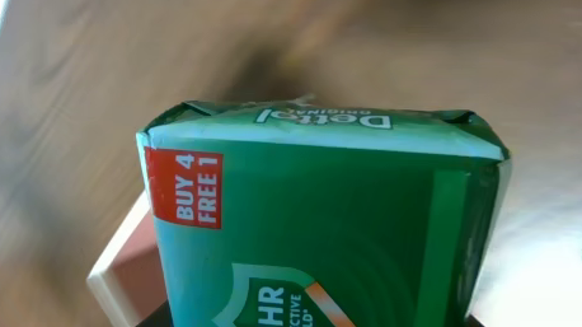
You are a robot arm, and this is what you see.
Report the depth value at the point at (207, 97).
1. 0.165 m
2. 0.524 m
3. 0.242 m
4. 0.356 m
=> 4.
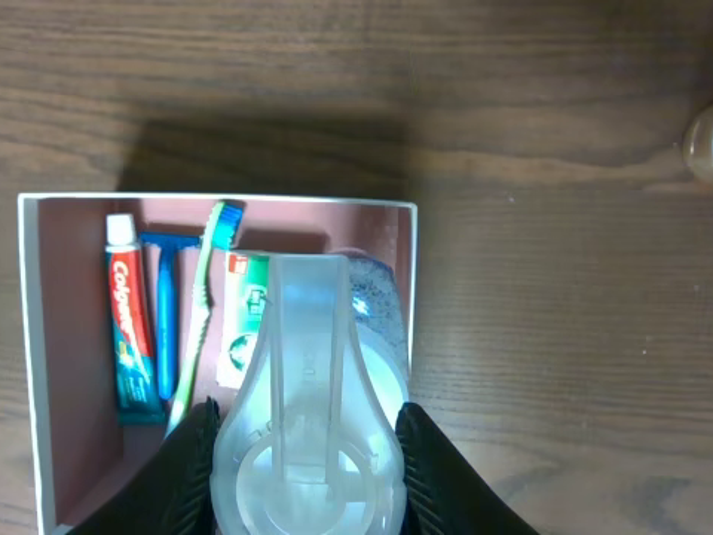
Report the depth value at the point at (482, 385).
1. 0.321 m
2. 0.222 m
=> 1.
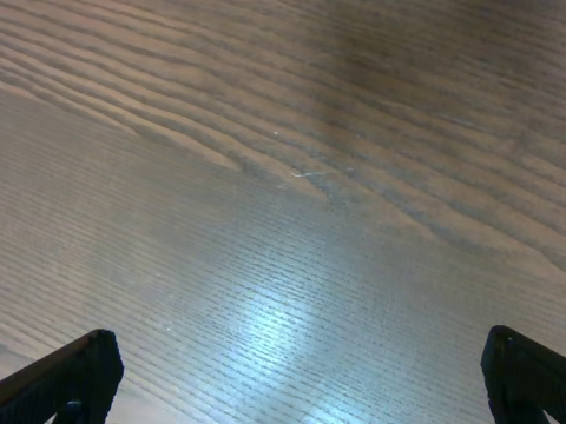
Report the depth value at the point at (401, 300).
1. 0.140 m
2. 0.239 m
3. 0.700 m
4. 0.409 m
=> 2.
